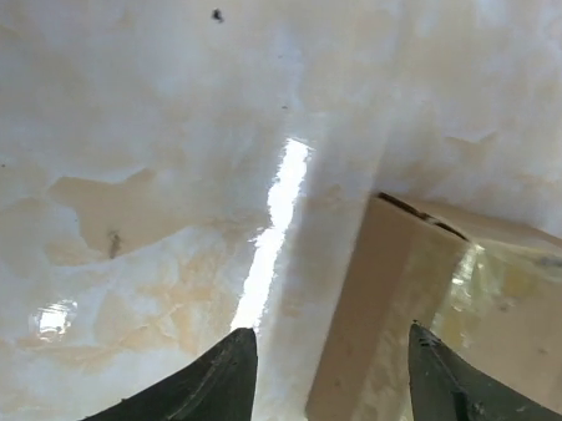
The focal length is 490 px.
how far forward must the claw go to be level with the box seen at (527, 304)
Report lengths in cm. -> 2.6cm
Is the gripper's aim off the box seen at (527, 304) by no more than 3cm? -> no
